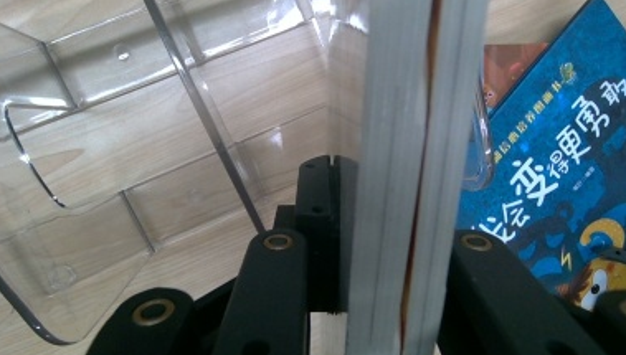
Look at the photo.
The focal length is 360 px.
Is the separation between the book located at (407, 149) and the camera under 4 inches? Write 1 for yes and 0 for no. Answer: 1
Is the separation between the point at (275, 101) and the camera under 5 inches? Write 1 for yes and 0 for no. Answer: 0
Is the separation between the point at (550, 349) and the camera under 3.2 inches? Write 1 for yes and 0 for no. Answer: 1
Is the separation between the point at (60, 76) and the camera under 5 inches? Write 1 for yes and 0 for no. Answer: 0
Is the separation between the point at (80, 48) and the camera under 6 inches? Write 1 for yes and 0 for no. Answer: 0
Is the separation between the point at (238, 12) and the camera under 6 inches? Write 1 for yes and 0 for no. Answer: 0
